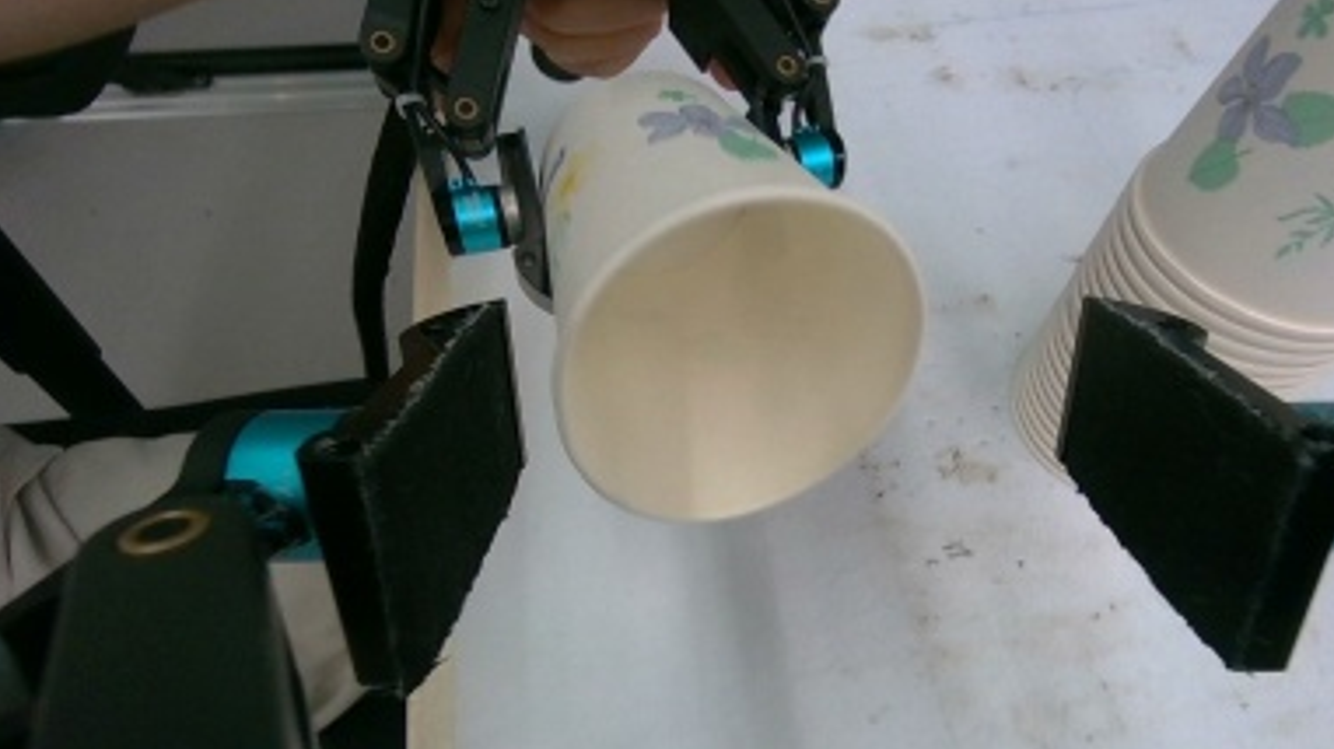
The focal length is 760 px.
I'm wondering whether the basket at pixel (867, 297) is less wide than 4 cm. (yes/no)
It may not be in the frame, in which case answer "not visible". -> not visible
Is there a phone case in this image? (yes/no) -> no
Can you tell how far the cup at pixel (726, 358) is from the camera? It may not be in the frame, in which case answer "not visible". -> 17.5 cm
